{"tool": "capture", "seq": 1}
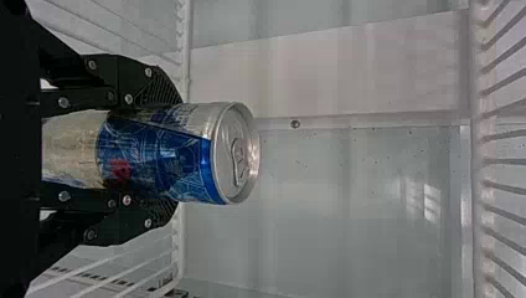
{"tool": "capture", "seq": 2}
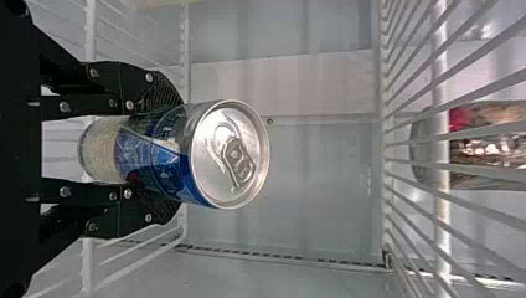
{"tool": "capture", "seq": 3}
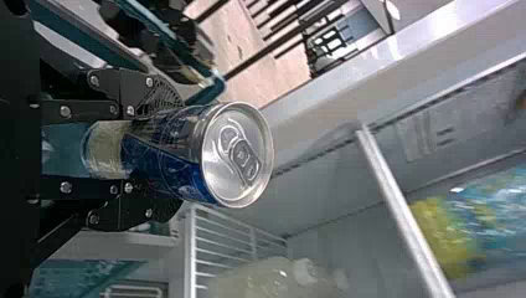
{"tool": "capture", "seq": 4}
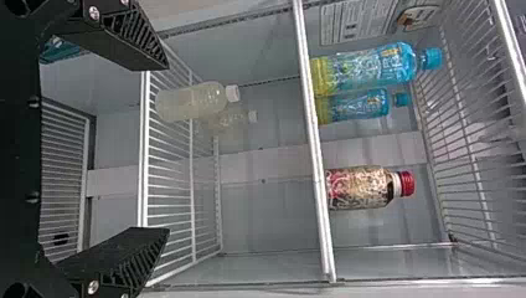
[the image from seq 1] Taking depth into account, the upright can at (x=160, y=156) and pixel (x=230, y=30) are 237 mm apart.
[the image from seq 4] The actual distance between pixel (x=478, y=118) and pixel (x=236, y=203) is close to 659 mm.
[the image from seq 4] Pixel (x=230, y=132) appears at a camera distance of 642 mm.
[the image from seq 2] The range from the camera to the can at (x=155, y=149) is 127 mm.
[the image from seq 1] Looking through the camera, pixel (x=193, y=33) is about 331 mm away.
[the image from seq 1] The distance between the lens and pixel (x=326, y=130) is 275 mm.
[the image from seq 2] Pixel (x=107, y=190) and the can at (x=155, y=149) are 29 mm apart.
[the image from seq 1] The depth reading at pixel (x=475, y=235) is 202 mm.
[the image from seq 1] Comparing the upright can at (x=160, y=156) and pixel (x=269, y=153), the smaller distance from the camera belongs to the upright can at (x=160, y=156).
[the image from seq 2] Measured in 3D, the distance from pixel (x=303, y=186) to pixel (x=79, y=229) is 298 mm.
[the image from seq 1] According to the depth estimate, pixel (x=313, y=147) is 280 mm from the camera.
